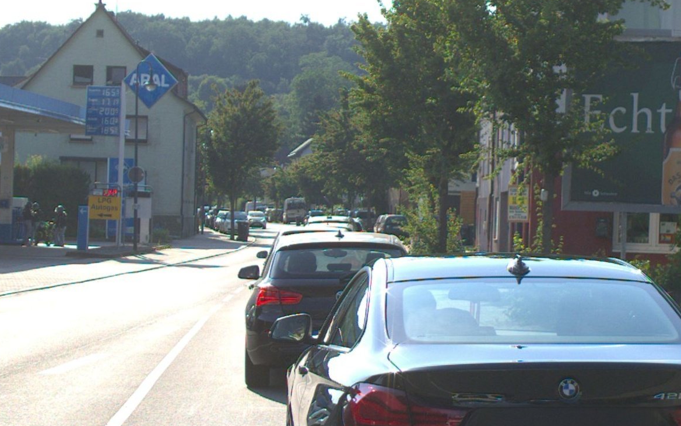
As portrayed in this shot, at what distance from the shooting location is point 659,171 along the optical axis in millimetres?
31095

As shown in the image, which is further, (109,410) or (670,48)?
(670,48)

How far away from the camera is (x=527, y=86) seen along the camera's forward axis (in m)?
29.4

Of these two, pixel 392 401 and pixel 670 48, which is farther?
pixel 670 48

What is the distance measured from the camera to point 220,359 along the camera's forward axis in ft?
71.7

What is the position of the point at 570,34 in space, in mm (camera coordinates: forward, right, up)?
(28056, 3222, 2484)

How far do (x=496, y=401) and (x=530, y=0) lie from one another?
21748 millimetres

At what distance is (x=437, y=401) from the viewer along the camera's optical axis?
688 cm

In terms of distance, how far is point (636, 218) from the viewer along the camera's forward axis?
37.5 metres

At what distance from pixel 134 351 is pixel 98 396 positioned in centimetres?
581

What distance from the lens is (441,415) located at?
22.5ft

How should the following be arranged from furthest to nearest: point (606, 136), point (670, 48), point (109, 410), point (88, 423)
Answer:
1. point (670, 48)
2. point (606, 136)
3. point (109, 410)
4. point (88, 423)

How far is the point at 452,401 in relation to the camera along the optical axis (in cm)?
688

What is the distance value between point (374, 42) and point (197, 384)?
102 feet

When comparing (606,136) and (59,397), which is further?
(606,136)

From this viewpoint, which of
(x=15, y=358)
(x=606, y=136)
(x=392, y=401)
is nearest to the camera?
(x=392, y=401)

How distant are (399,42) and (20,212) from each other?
34.9 meters

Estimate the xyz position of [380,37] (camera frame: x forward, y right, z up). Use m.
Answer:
(48.04, 0.95, 4.19)

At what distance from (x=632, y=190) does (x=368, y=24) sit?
58.7 ft

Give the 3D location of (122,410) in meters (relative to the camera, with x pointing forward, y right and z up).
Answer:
(16.15, -1.77, -1.59)

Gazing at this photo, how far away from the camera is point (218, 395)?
17.5 m

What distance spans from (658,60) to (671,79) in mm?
353

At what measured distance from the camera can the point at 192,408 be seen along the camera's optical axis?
644 inches
